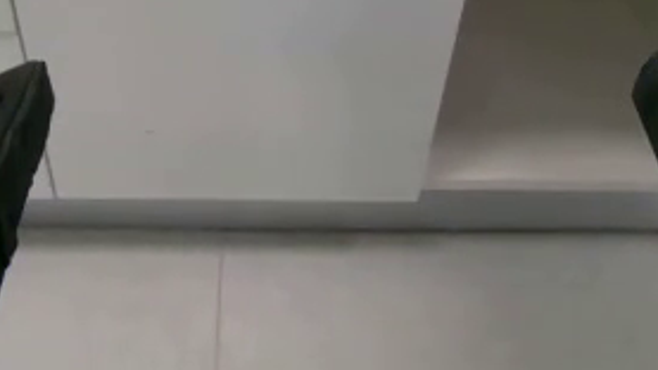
distance camera to the surface at x=96, y=200: 86.4 cm
the surface at x=623, y=321 to the surface at x=283, y=62 dist: 48.7 cm
the surface at x=191, y=231 camera distance: 91.7 cm
farther-by the surface at x=559, y=17 vs the surface at x=623, y=321: 14.8 cm
lens-to-surface at x=167, y=10 distance: 65.2 cm
lens-to-surface at x=545, y=134 distance: 91.0 cm
viewer distance to the surface at x=283, y=62: 69.5 cm
3D dist the surface at x=191, y=231 to the surface at x=559, y=17: 55.4 cm
